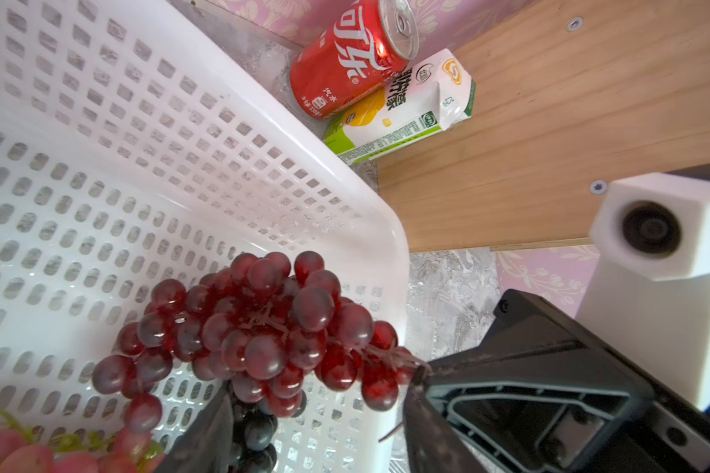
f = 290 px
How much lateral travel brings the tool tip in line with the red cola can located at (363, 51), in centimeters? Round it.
I'd say 4 centimeters right.
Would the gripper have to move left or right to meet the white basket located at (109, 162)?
Left, no doubt.
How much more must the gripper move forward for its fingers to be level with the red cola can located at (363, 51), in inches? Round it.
The red cola can located at (363, 51): 8 inches.
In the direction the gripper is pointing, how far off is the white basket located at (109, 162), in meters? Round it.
Approx. 0.12 meters.
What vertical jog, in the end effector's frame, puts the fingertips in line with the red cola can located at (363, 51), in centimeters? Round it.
Move 11 centimeters up.
